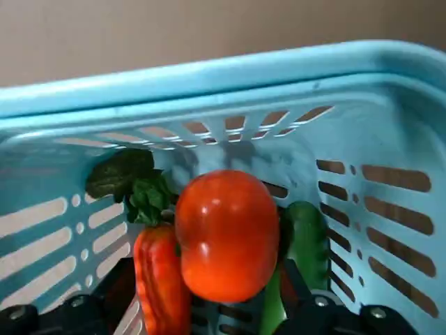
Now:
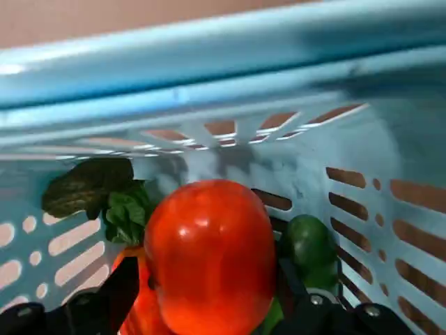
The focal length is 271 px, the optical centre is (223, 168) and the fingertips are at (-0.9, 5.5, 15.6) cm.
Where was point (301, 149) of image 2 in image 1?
[295, 145]
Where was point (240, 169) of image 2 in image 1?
[243, 161]
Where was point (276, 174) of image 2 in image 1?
[274, 167]
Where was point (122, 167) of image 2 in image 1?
[146, 158]
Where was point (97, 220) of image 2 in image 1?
[121, 204]
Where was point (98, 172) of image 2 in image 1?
[126, 161]
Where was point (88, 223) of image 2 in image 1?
[115, 206]
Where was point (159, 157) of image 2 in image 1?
[175, 151]
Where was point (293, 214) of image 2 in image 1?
[288, 201]
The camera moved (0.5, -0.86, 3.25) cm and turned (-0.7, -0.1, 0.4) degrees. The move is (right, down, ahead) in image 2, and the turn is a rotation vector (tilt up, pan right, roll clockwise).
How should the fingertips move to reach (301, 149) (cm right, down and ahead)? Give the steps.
Same point in image 1: (295, 145)
Lens distortion: small
Corrected for the turn = (295, 145) rotated by (0.7, 0.1, -0.4) degrees = (295, 141)
Shift in y = 141 - 149 = -8 px, too small to triangulate
Depth ≈ 18.2 cm
Right of the camera = (x - centre x) × depth / focal length = (301 - 223) × 18.2 / 271 = 5.2 cm
Down from the camera = (y - centre y) × depth / focal length = (149 - 168) × 18.2 / 271 = -1.3 cm
From the fingertips = (right, down, depth) - fingertips = (5.2, -1.3, 18.2) - (-0.9, 5.5, 15.6) = (6.1, -6.8, 2.6) cm
Between the fingers? no
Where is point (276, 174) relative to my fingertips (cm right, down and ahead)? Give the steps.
Same point in image 1: (274, 167)
Lens distortion: small
Corrected for the turn = (274, 167) rotated by (0.7, 0.1, -0.4) degrees = (274, 163)
Shift in y = 163 - 174 = -11 px
Pixels from centre = 163 - 168 = -5 px
Depth = (focal length × move down - pixels from centre × move ahead) / shift = (271 × (-0.86) - (-5) × 3.25) / (-11) = (-233.06 - (-16.25)) / (-11) = -216.81 / (-11) = 19.7 cm
Right of the camera = (x - centre x) × depth / focal length = (276 - 223) × 19.7 / 271 = 3.9 cm
Down from the camera = (y - centre y) × depth / focal length = (174 - 168) × 19.7 / 271 = 0.4 cm
From the fingertips = (right, down, depth) - fingertips = (3.9, 0.4, 19.7) - (-0.9, 5.5, 15.6) = (4.8, -5.1, 4.1) cm
Between the fingers? no
